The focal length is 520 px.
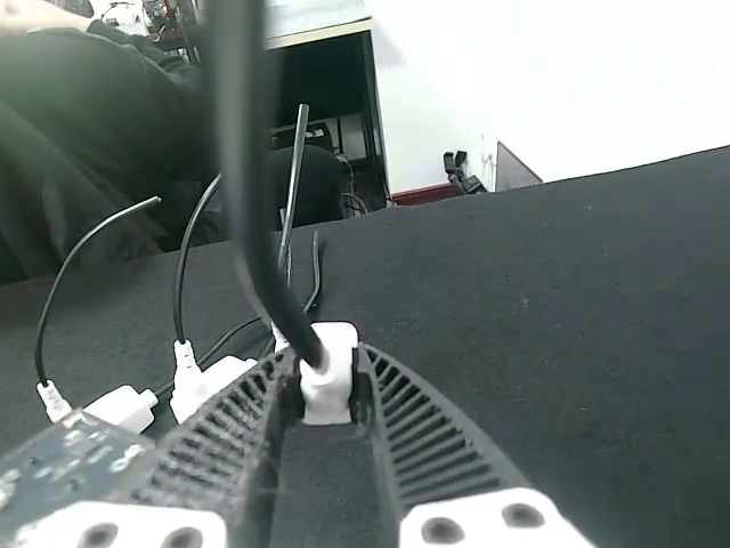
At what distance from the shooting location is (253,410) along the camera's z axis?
100mm

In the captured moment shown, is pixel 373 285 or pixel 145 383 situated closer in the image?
pixel 145 383

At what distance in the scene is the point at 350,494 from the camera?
0.817 feet

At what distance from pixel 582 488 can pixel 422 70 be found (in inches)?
47.78

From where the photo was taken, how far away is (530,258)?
36.2cm

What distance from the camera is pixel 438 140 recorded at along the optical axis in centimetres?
140.1

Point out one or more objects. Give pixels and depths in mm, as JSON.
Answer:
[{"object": "small white plug", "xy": [327, 389], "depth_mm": 119}]

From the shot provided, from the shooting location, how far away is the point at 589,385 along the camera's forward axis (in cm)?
27.3

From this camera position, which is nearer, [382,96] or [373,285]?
[373,285]

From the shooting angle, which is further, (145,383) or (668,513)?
(145,383)

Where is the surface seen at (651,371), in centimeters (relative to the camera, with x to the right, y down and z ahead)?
(15.5, 5.6, 27.6)

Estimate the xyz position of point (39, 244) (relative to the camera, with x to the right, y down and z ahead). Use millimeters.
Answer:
(-298, -20, 486)

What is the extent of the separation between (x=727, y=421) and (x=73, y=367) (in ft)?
1.27

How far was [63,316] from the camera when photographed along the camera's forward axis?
0.41 m

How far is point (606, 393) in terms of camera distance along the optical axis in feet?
0.88

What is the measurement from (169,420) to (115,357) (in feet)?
0.27

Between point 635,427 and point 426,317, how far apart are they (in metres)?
0.13

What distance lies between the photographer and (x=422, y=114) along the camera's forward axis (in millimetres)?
1365
